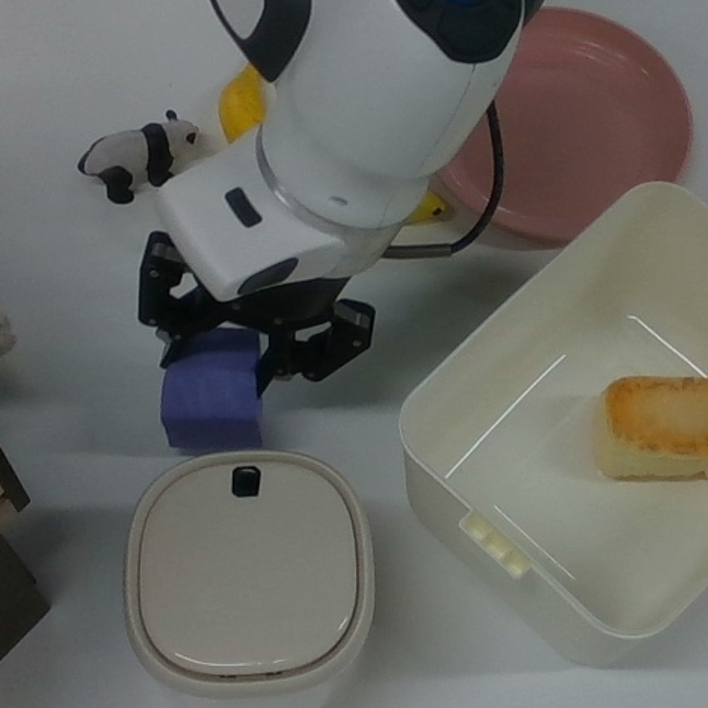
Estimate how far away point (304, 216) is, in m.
0.644
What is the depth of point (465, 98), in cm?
57.8
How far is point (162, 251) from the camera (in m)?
0.751
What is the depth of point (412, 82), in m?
0.564
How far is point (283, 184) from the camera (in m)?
0.641
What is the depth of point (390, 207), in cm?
64.2
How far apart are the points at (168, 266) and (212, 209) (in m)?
0.120
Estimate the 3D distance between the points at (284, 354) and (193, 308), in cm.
5.9
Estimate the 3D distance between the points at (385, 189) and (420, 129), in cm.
5.0
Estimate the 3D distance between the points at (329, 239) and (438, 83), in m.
0.113
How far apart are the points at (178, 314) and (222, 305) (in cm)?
5.0
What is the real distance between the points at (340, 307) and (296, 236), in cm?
13.6
